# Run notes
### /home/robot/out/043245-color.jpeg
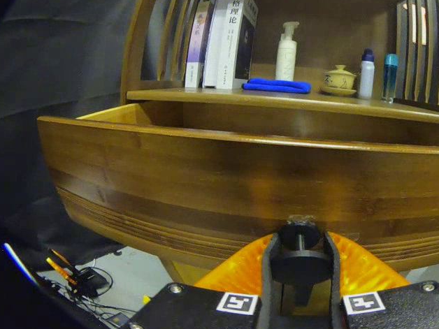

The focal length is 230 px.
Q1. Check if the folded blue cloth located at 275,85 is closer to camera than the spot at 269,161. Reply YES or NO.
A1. NO

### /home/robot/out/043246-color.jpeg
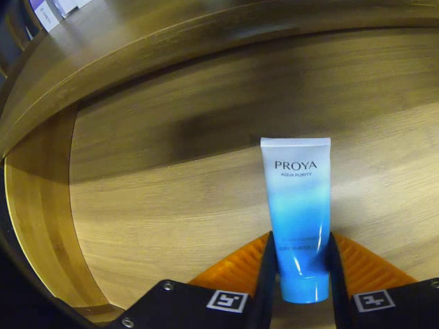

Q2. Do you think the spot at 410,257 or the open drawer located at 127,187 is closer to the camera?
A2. the spot at 410,257

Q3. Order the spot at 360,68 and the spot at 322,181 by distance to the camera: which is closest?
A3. the spot at 322,181

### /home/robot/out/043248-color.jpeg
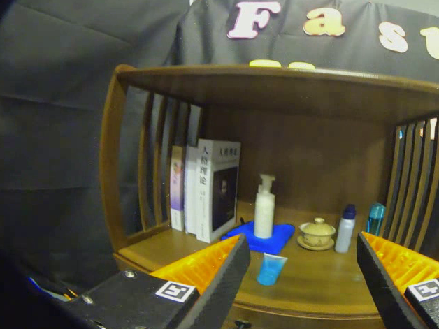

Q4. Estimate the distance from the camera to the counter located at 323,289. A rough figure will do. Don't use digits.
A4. thirty-two centimetres

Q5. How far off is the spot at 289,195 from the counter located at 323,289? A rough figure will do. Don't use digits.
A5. thirty-two centimetres

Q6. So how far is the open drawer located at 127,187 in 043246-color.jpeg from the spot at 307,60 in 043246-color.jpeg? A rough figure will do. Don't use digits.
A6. twenty-two centimetres

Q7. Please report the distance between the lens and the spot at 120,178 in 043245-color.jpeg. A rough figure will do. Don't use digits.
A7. seventeen centimetres

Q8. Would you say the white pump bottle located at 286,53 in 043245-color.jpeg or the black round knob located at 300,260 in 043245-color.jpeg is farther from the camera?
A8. the white pump bottle

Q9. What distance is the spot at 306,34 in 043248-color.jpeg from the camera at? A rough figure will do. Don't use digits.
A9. eighty-eight centimetres

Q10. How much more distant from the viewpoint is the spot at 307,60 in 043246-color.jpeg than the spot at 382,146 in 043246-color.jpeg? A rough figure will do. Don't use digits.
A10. four centimetres

